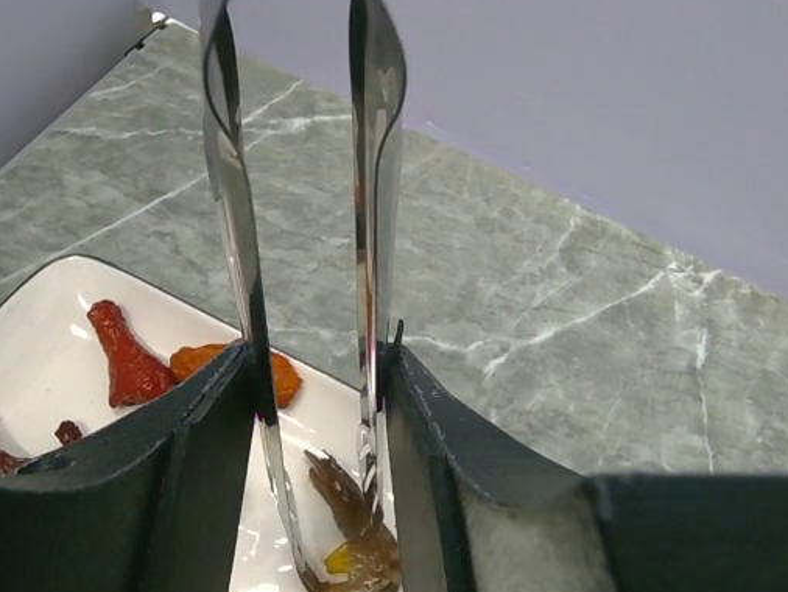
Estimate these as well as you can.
Q1. Should the jaws be shifted right to match up with the white plate seen at (30,371)? Answer yes or no.
A1. No.

Q2. Ignoring left-right and up-down, how far ahead of the fingers along the gripper's pointing direction is the white plate seen at (30,371)?
A2. 72 millimetres.

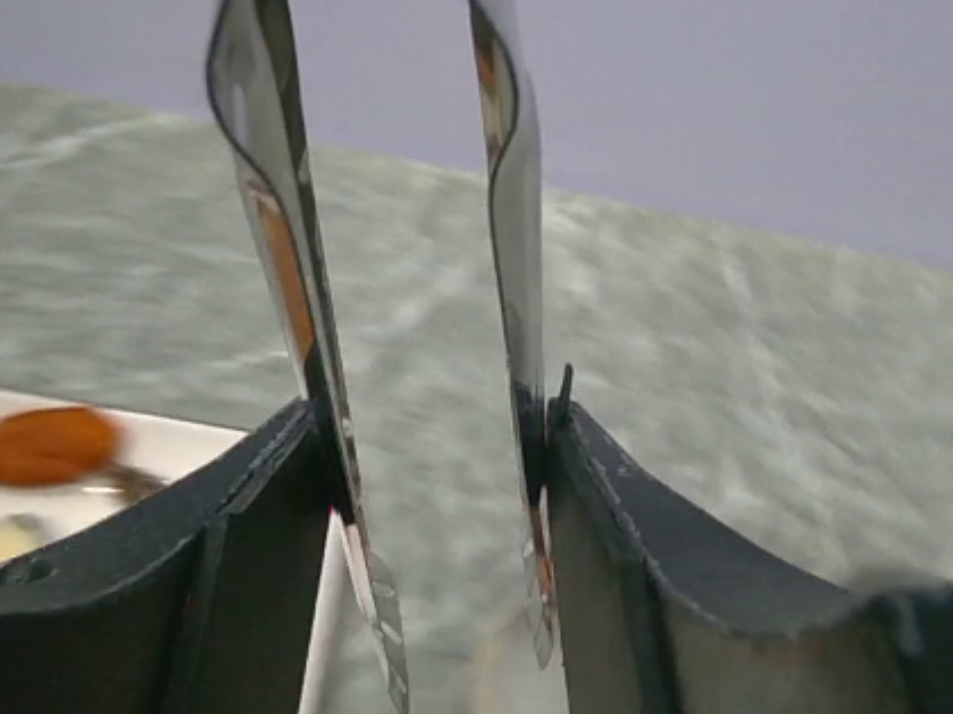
Q3. Should the jaws be shifted right to match up with the food seen at (32,449)? Answer yes or no.
A3. No.

Q4. Ignoring left-right and up-down, how far ahead of the fingers along the gripper's pointing direction is the food seen at (32,449)?
A4. 105 millimetres.

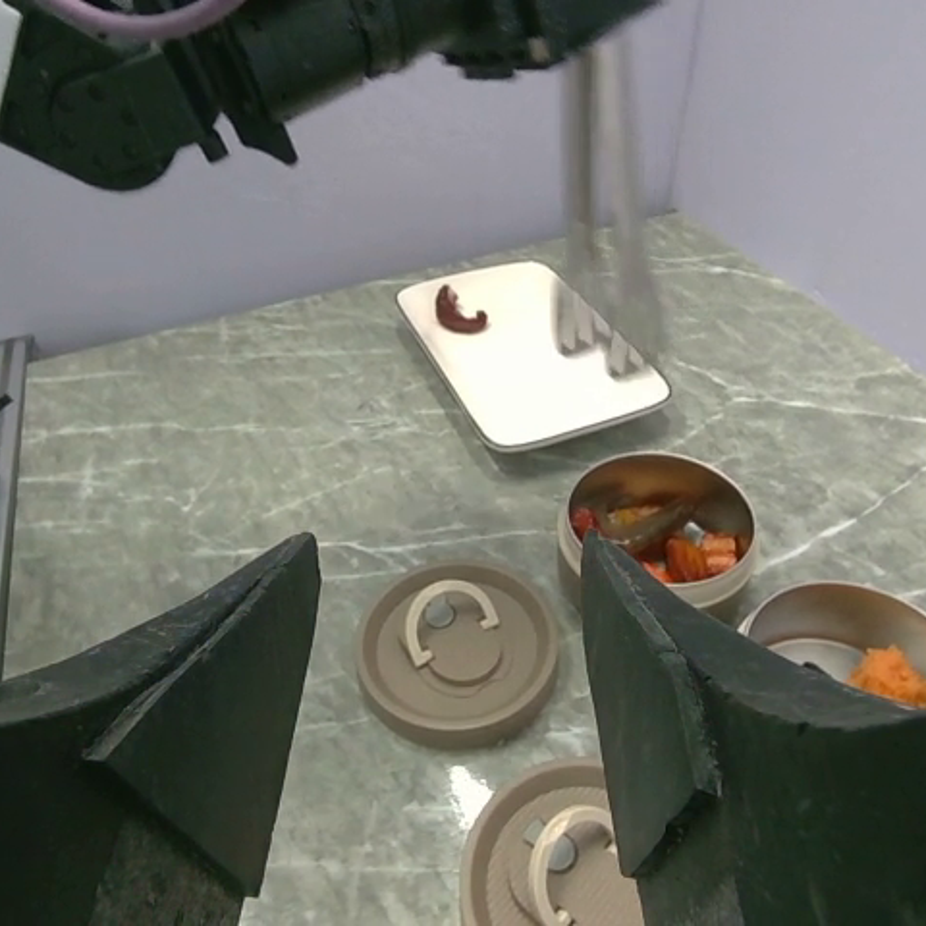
Q5. Should the jaws be shifted right to match up with the food seen at (888,676)? Answer yes or no.
A5. Yes.

Q6. Ignoring left-right and up-down, how far ahead of the fingers along the gripper's pointing direction is the food seen at (888,676)?
A6. 75 millimetres.

